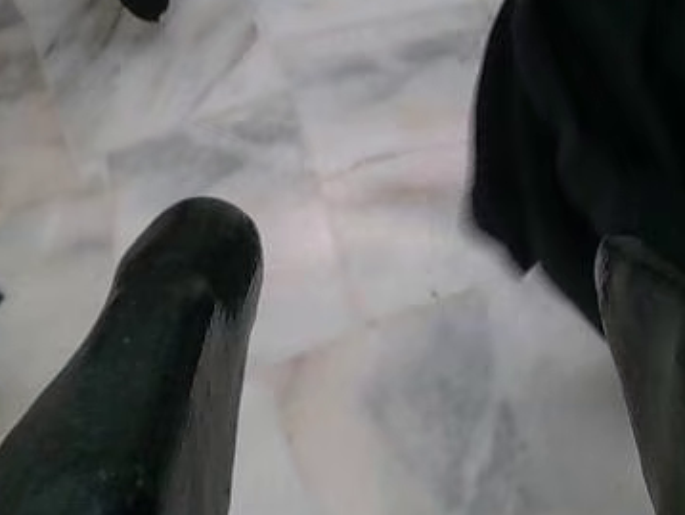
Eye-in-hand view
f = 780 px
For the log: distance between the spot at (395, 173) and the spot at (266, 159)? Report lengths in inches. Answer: roughly 6.5 in
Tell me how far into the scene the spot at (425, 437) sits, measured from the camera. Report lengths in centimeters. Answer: roughly 81.6 cm
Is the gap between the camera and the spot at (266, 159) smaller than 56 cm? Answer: no
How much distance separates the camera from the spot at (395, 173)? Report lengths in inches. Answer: roughly 36.8 in
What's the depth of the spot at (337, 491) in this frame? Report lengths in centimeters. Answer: roughly 81.0 cm
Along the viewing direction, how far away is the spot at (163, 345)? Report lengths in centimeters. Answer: roughly 6.7 cm
